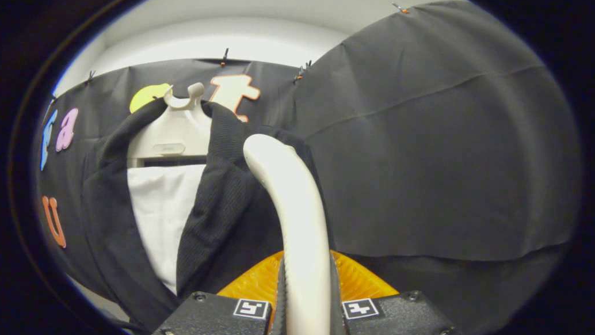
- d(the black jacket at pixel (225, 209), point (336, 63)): 55.3 cm.
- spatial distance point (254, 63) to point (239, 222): 75.0 cm.
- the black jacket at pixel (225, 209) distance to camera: 17.8 cm.
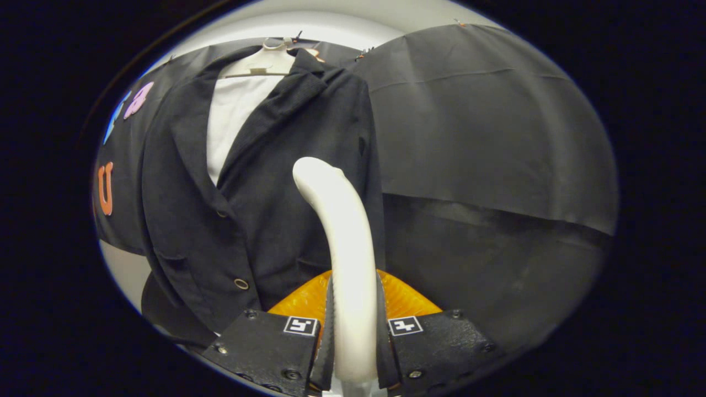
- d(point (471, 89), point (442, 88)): 8.0 cm.
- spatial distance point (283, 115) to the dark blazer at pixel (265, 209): 13.5 cm.
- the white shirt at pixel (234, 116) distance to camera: 16.3 cm.
